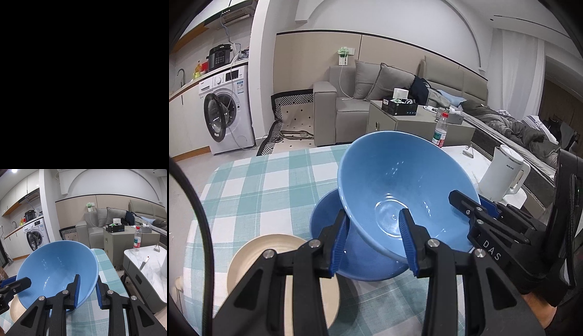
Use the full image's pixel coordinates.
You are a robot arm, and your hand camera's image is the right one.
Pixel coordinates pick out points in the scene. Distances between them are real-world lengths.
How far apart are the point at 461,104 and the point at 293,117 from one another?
214.4 centimetres

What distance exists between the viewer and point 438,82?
6.425ft

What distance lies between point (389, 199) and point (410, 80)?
5.360 feet

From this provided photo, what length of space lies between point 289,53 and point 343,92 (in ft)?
2.851

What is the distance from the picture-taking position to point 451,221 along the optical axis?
17.0 cm

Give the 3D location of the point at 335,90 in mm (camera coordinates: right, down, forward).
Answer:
(-315, -645, 1120)

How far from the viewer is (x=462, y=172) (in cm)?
19.4

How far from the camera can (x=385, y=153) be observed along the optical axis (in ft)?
0.693

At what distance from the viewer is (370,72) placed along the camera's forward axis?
1.480m

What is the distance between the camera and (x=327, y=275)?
63 millimetres

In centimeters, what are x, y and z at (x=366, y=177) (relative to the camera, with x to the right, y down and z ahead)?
(-1.0, 0.6, 19.0)

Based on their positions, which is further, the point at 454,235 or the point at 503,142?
the point at 503,142

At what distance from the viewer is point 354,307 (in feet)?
0.597

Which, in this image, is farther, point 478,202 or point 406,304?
point 406,304

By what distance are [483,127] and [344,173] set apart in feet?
5.605

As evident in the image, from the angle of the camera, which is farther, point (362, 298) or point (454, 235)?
point (362, 298)

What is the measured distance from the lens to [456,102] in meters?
1.731
